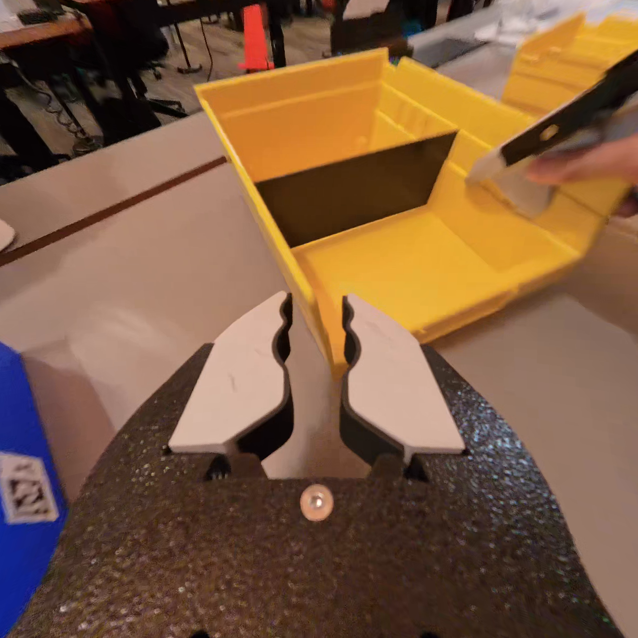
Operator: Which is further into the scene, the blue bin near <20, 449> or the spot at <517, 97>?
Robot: The spot at <517, 97>
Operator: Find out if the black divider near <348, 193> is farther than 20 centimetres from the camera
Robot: Yes
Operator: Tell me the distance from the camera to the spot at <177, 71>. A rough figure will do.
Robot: Approx. 272 centimetres
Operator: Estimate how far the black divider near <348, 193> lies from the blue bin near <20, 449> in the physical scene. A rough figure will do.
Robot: Approx. 30 centimetres
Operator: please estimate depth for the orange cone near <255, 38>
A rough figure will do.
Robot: Approx. 244 centimetres
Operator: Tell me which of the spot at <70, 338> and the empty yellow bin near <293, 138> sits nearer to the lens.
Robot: The spot at <70, 338>
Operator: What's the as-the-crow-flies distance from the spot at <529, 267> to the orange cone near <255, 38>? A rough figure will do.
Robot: Approx. 346 centimetres
